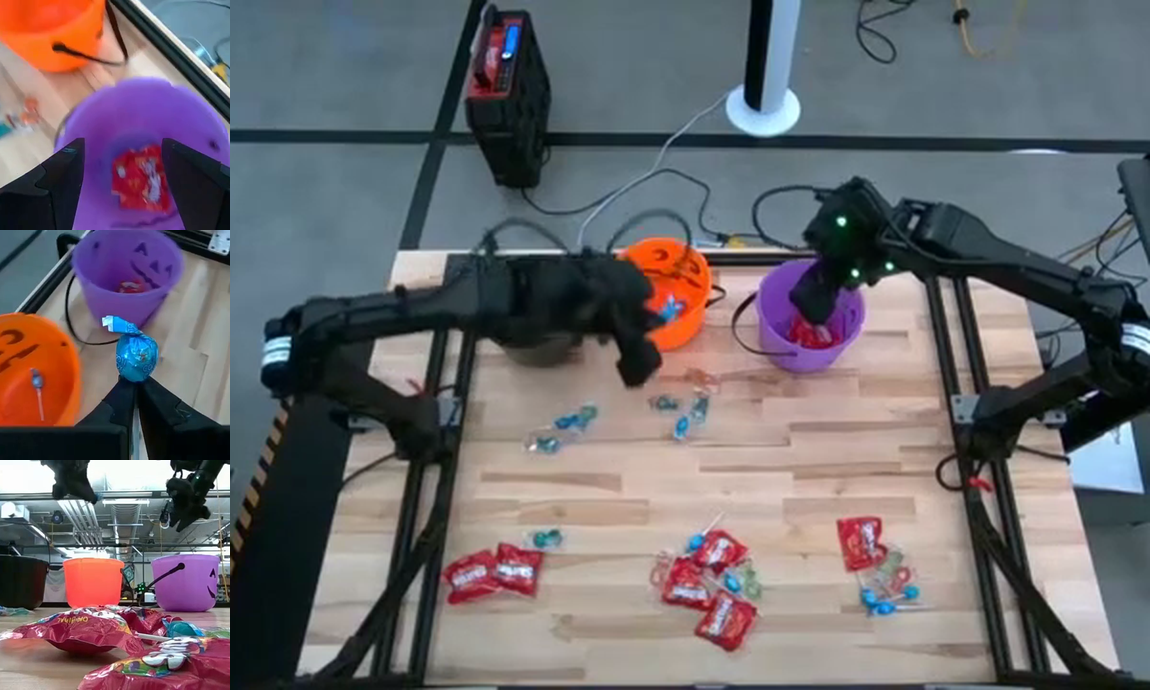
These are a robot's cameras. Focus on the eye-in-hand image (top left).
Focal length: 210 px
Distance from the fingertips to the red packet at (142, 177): 186 mm.
